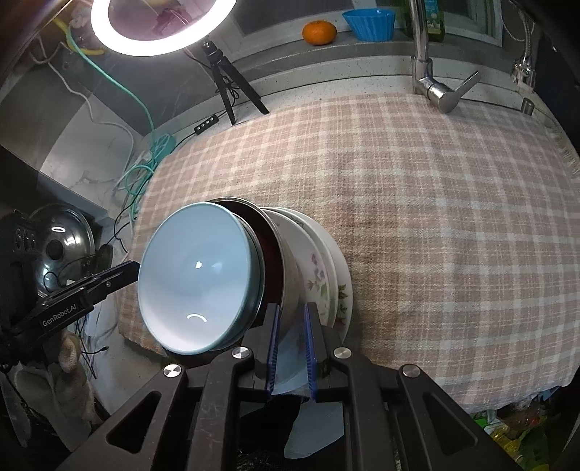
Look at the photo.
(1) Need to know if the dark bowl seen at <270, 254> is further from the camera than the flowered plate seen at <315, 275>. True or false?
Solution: false
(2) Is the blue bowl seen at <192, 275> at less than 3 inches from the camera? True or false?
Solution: false
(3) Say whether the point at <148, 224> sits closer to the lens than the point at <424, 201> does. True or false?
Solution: false
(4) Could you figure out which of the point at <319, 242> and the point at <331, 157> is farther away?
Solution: point at <331, 157>
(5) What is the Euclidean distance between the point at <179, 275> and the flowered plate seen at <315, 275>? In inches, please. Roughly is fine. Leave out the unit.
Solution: 4
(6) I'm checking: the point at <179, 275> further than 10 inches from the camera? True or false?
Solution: false
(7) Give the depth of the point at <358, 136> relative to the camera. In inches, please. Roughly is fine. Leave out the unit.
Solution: 11
